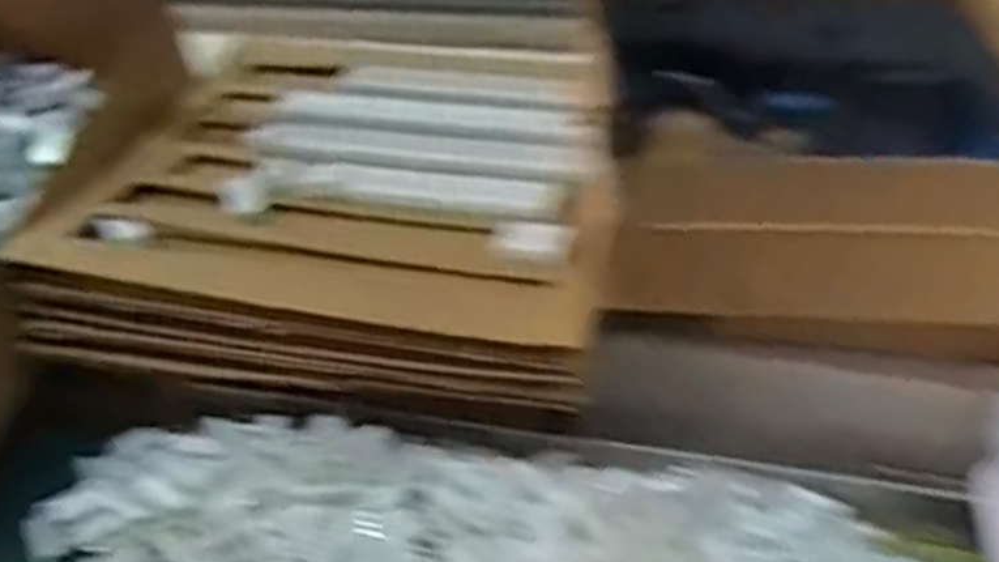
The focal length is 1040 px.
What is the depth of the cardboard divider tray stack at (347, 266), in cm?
57.2
